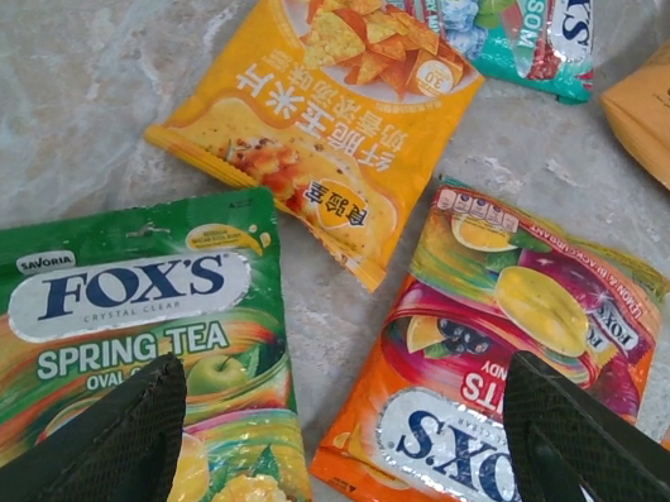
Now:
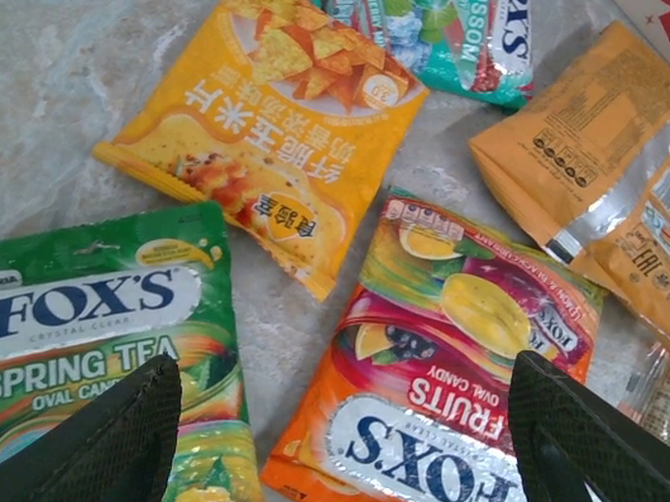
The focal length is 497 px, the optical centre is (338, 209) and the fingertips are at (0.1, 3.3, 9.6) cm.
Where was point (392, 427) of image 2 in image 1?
[444, 423]
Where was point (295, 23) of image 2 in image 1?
[347, 6]
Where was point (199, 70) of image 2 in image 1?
[250, 53]
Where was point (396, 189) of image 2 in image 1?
[447, 178]
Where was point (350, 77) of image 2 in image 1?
[404, 63]
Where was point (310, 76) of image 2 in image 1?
[362, 61]
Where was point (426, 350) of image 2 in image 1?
[480, 345]
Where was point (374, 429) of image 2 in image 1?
[426, 424]
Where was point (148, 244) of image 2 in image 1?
[198, 229]
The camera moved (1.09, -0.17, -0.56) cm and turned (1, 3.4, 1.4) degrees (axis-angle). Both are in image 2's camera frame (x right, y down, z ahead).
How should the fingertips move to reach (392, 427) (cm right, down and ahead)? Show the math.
In image 1: (444, 423)
Lens distortion: small
Corrected for the turn = (444, 423) rotated by (-1, -3.4, -1.4) degrees = (419, 429)
Disparity in x = 419 − 392 = 27 px
Pixels from centre = 419 − 338 = 81 px
Depth = (focal length × move right − pixels from centre × move ahead) ÷ disparity = (497 × 1.09 − 81 × (-0.56)) ÷ 27 = (541.73 − (-45.36)) ÷ 27 = 587.09 ÷ 27 = 21.7 cm
Right of the camera = (x − centre x) × depth ÷ focal length = (392 − 338) × 21.7 ÷ 497 = 2.4 cm
Down from the camera = (y − centre y) × depth ÷ focal length = (427 − 209) × 21.7 ÷ 497 = 9.5 cm
Offset = (right, down, depth) − fingertips = (2.4, 9.5, 21.7) − (0.1, 3.3, 9.6) = (2.3, 6.2, 12.1) cm
If I closed now, would that point be between the fingertips? no
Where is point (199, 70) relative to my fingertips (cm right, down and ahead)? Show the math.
In image 1: (250, 53)
Lens distortion: small, but the parallax is too slight for a reliable depth
Depth by eye ≈ 25.8 cm
Right of the camera = (x − centre x) × depth ÷ focal length = (199 − 338) × 25.8 ÷ 497 = -7.2 cm
Down from the camera = (y − centre y) × depth ÷ focal length = (70 − 209) × 25.8 ÷ 497 = -7.2 cm
Offset = (right, down, depth) − fingertips = (-7.2, -7.2, 25.8) − (0.1, 3.3, 9.6) = (-7.3, -10.5, 16.2) cm
If I closed now, would that point be between the fingertips? no
